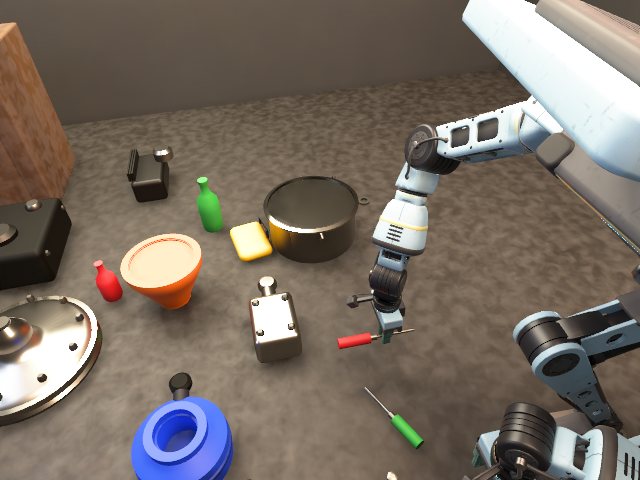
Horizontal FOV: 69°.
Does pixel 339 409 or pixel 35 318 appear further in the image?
pixel 35 318

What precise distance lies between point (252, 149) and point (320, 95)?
67.2cm

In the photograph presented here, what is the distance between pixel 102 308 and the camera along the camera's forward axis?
1.49 metres

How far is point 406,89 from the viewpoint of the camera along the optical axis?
105.40 inches

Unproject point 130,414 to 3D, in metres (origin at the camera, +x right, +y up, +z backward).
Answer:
(-0.493, -0.454, -1.210)

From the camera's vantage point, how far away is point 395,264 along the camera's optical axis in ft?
3.42

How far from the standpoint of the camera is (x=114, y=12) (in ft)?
7.29

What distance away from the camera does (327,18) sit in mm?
2449

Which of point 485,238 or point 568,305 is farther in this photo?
point 485,238

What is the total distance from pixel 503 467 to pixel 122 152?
214.3 centimetres

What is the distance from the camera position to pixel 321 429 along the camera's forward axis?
115.8cm

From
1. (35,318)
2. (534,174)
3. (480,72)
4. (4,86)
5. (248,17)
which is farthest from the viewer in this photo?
(480,72)

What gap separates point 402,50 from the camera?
264.7 centimetres

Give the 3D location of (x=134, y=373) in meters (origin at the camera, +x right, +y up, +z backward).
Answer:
(-0.521, -0.375, -1.304)

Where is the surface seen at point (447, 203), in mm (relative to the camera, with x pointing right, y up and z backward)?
(505, 145, -1840)

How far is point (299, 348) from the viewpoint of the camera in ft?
4.25

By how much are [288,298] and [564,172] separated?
91.3cm

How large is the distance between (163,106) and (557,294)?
214.6cm

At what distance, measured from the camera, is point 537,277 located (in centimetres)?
151.8

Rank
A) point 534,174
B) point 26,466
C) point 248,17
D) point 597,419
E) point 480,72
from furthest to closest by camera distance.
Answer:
1. point 480,72
2. point 248,17
3. point 534,174
4. point 26,466
5. point 597,419

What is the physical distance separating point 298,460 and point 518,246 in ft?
3.43

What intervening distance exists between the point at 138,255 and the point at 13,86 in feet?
2.85

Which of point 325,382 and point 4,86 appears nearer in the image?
point 325,382
